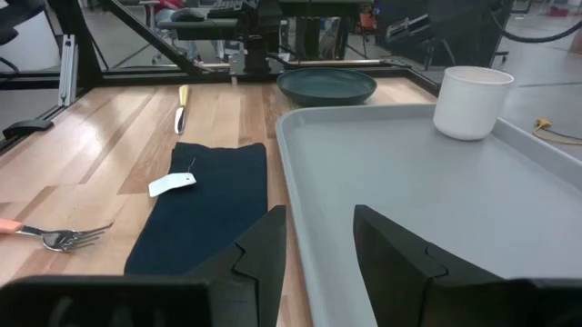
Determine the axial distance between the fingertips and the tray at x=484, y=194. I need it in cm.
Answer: 21 cm
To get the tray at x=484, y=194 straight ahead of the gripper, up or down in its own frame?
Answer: down
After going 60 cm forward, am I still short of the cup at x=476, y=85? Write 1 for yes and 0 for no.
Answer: 0
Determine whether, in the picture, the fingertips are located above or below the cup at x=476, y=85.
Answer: below
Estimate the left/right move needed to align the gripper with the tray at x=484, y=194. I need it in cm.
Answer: right by 21 cm
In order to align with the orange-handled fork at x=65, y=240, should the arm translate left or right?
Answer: left
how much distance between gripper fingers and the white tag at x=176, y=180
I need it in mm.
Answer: 262 mm
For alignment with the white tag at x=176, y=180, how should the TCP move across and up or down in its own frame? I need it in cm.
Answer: left by 14 cm and down by 8 cm
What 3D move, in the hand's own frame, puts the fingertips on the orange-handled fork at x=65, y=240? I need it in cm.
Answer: left by 22 cm, down by 10 cm and forward by 13 cm
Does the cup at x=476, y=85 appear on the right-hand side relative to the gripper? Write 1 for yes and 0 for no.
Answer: 1
